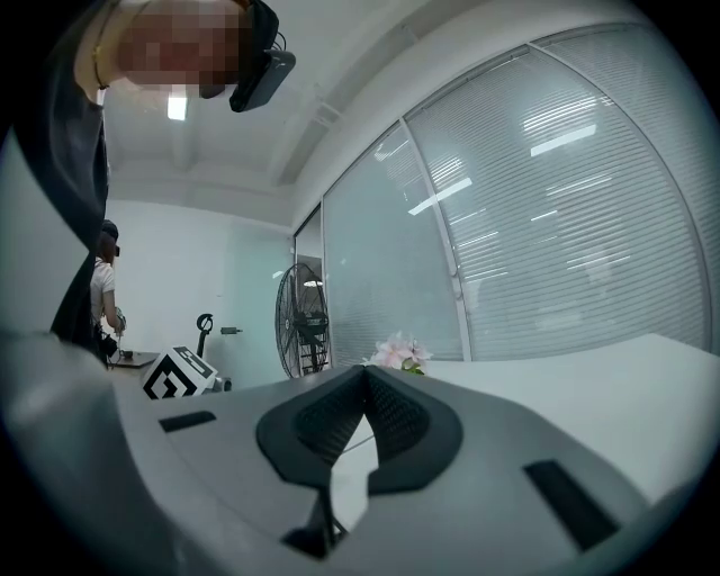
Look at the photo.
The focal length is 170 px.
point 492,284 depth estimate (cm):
57.8
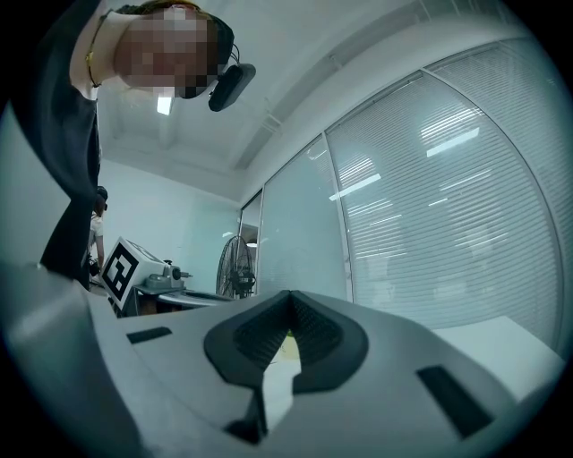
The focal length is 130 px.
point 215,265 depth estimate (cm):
200.7
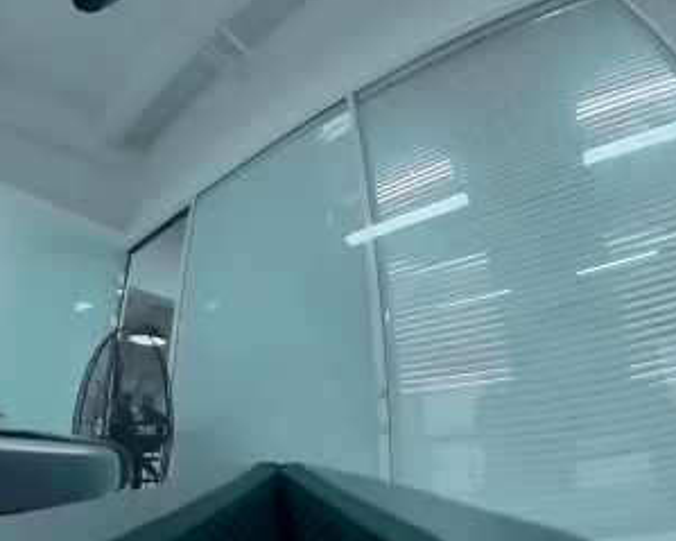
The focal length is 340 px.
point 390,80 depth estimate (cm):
134.1
